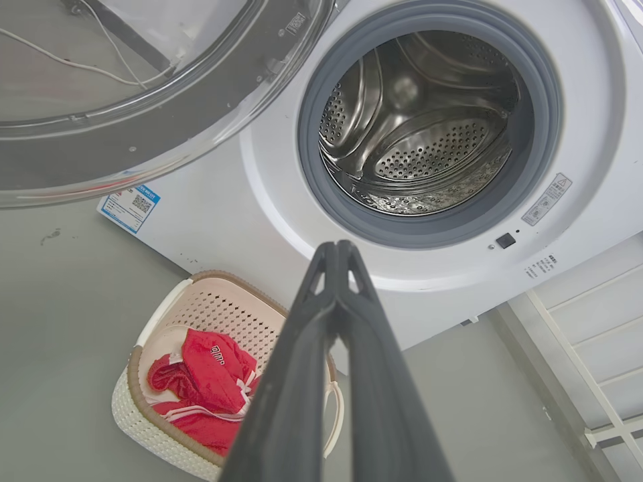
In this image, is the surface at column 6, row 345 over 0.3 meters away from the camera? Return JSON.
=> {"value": true}
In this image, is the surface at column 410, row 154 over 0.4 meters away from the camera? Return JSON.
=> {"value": true}
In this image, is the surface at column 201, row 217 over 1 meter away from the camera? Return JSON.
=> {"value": false}
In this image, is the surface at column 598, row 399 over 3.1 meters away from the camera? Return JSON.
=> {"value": false}
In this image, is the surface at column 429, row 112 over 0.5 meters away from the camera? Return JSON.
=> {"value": true}
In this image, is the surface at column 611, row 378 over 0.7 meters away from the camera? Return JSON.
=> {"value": true}
